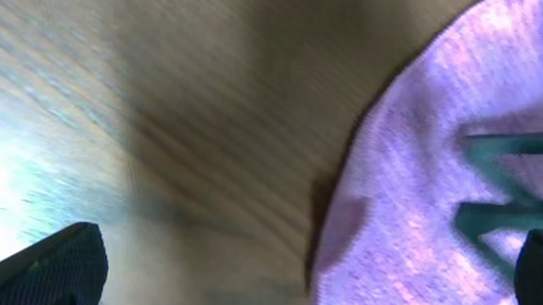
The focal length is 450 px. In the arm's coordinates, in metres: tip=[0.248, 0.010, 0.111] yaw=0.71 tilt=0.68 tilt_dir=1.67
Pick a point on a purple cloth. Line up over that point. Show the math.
Purple cloth: pixel (528, 70)
Going straight down, the gripper lands at: (192, 184)
Gap right in the image: about 0.214 m
Gap up in the image: about 0.067 m
Image right, in the arm's axes = (cos(yaw), sin(yaw)) = (cos(0.71), sin(0.71)) = (0.758, 0.652)
Image up, in the arm's axes = (-sin(yaw), cos(yaw)) = (-0.652, 0.758)
Move = gap right * image right + gap up * image up = 0.214 * (0.758, 0.652) + 0.067 * (-0.652, 0.758) = (0.119, 0.190) m
Goal = tip + move = (0.248, 0.010) + (0.119, 0.190) = (0.367, 0.200) m
Distance to move = sqrt(0.119^2 + 0.190^2) = 0.224 m
Lined up already (within 0.02 m)? 0.224 >= 0.02, so no
